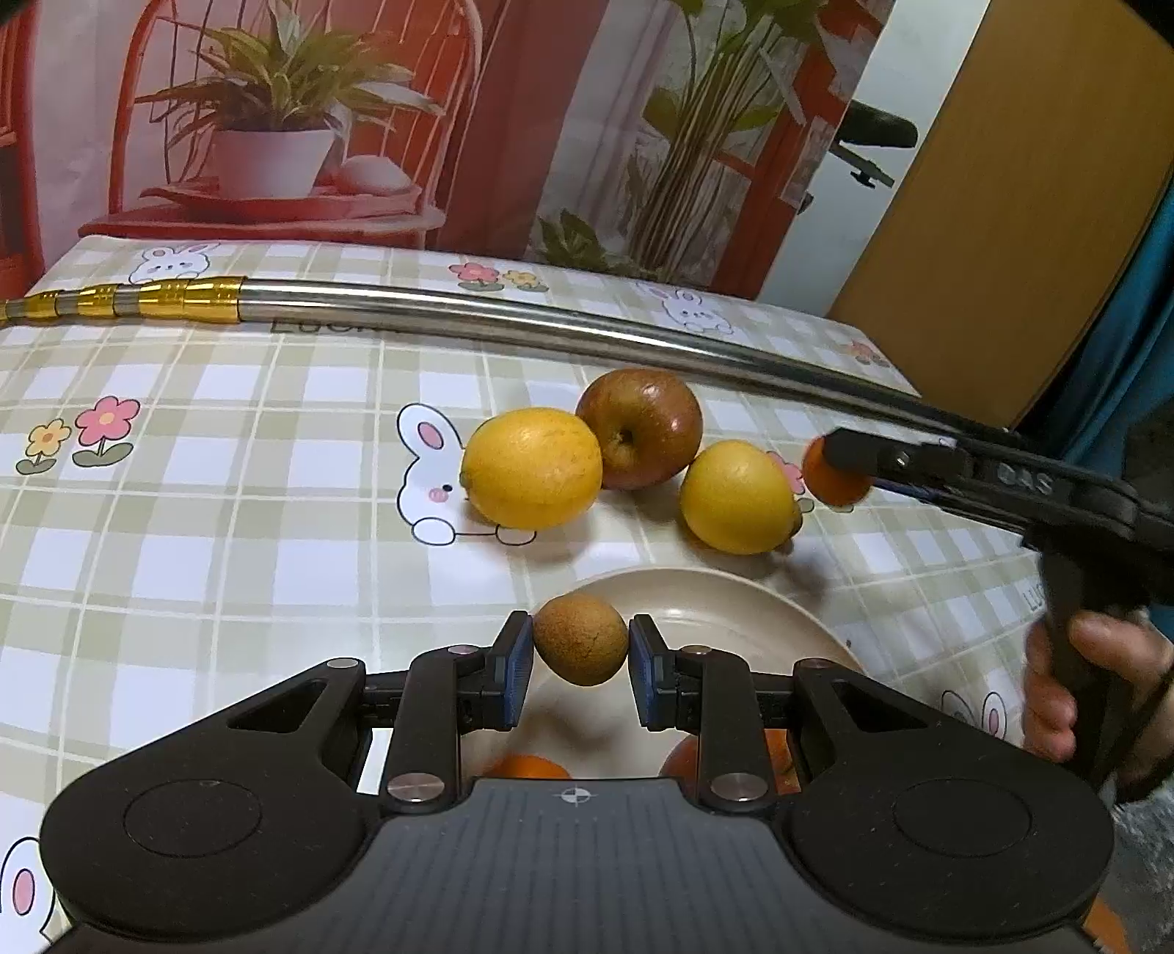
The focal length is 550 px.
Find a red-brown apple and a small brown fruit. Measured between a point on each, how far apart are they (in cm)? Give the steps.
Red-brown apple: pixel (642, 415), depth ~ 26.0 cm
Small brown fruit: pixel (580, 637), depth ~ 14.0 cm
Offset across the image ~ 8.1 cm
Depth offset = 26.0 - 14.0 = 12.0 cm
Straight-line distance = sqrt(offset across the image**2 + depth offset**2) = sqrt(8.1**2 + 12.0**2) = 14.5 cm
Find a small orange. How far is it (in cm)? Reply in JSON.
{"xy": [837, 488], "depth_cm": 23.8}
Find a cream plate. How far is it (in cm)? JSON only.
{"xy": [588, 730], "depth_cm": 19.4}
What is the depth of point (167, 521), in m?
0.195
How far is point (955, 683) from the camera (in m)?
0.270
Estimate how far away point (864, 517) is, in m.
0.353
